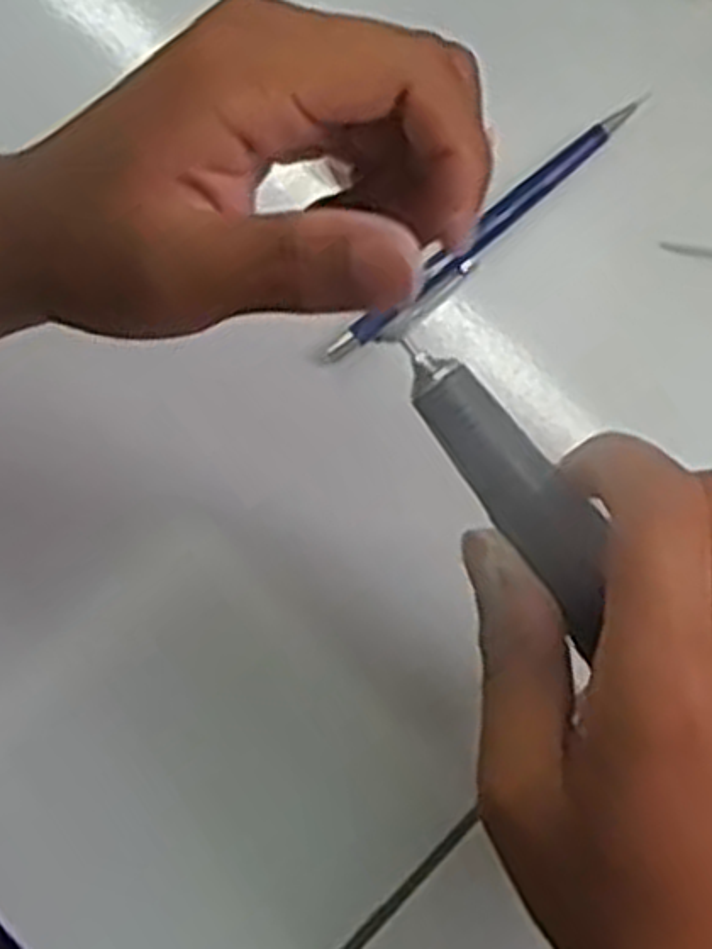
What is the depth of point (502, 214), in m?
0.429
